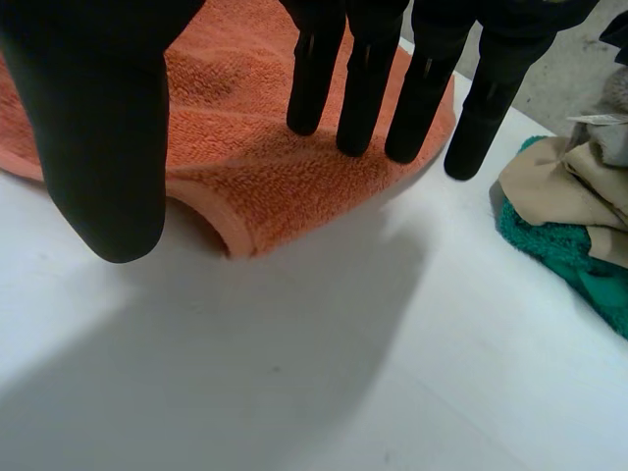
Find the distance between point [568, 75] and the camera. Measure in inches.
Estimated at 20.6 inches.
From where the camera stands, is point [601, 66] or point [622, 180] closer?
Point [622, 180], by the look of it.
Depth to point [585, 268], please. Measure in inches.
Approximately 8.8 inches.
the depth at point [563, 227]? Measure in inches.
Approximately 8.8 inches.
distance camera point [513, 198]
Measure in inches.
Point [513, 198] sits about 9.4 inches away.
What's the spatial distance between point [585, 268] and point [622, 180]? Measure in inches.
Roughly 2.1 inches in a straight line.
